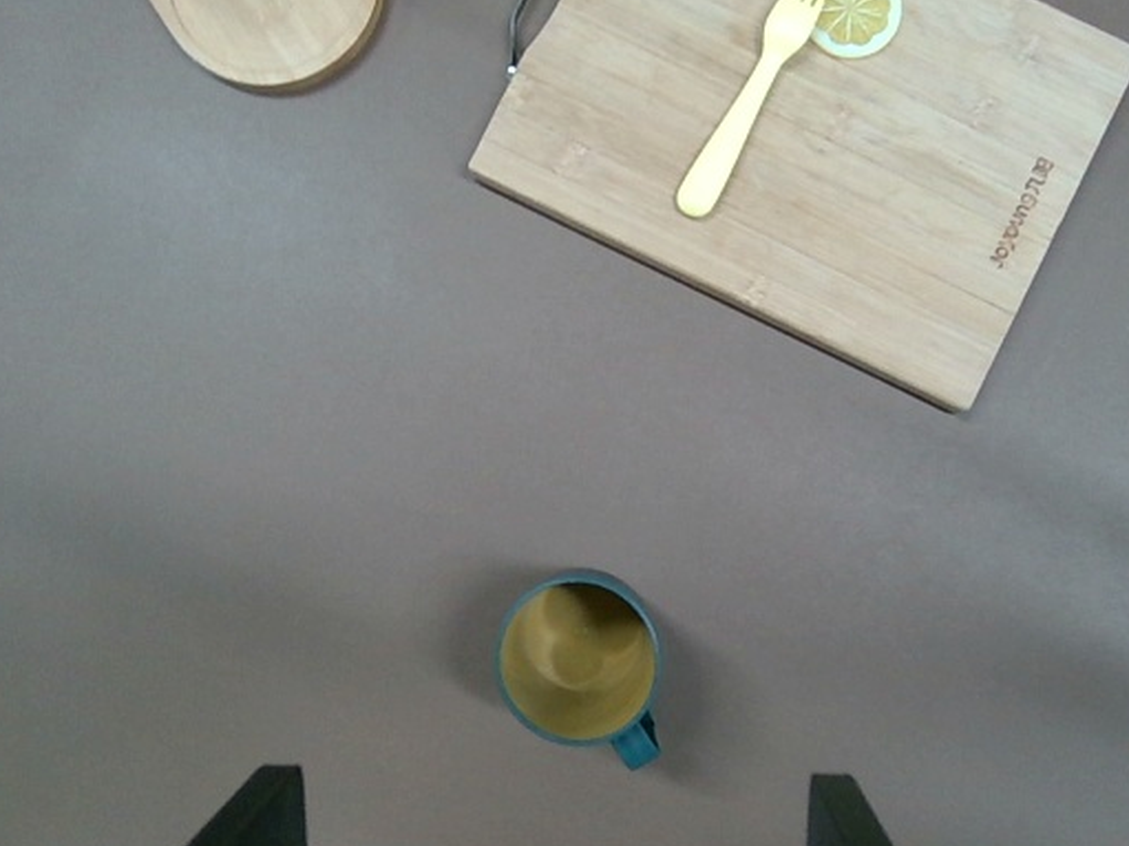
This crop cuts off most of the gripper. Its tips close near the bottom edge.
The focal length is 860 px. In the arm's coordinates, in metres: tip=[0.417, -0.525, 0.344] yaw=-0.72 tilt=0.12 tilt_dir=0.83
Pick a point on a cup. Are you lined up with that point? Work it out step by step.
Cup: pixel (577, 641)
Where the gripper would land: (595, 617)
Gap right in the image ≈ -0.012 m
Gap up in the image ≈ -0.014 m
Image right, in the arm's axes = (cos(yaw), sin(yaw)) = (cos(-0.72), sin(-0.72)) = (0.752, -0.659)
Image up, in the arm's axes = (-sin(yaw), cos(yaw)) = (0.659, 0.752)
Move = gap right × image right + gap up × image up = -0.012 × (0.752, -0.659) + (-0.014) × (0.659, 0.752) = (-0.018, -0.003) m
Target = tip + move = (0.417, -0.525) + (-0.018, -0.003) = (0.399, -0.528) m
Distance to move = √((-0.018)² + (-0.003)²) = 0.018 m
Lined up (within 0.02 m)? 0.018 < 0.02, so yes
